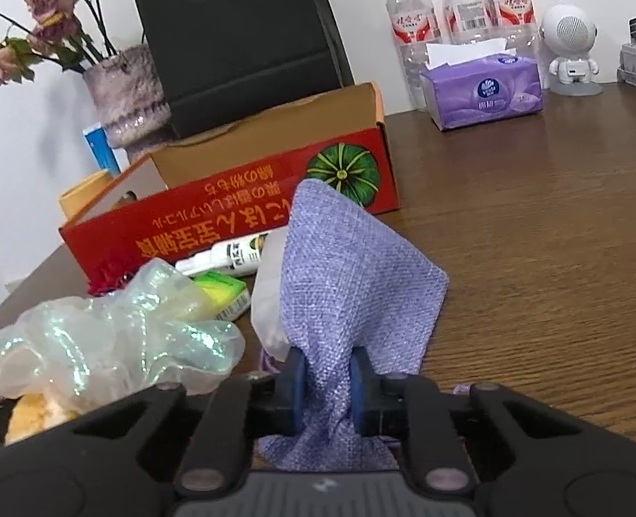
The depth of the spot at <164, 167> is 56 centimetres.
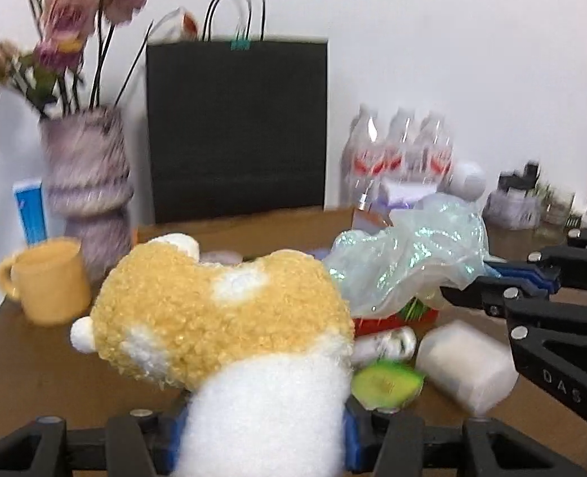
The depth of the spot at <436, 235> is 19 centimetres.
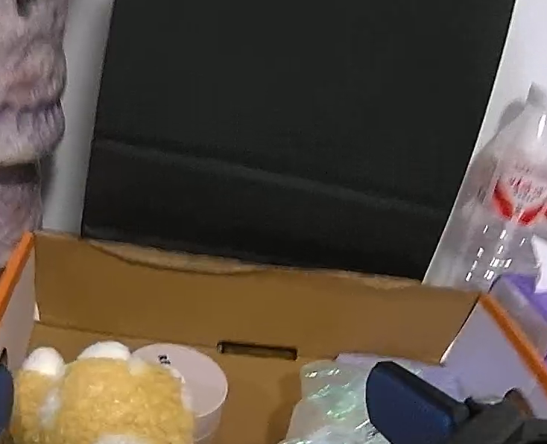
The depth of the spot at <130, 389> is 20 centimetres.
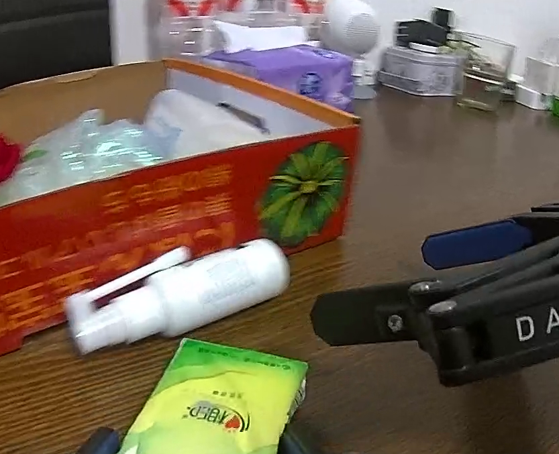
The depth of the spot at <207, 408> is 14 centimetres.
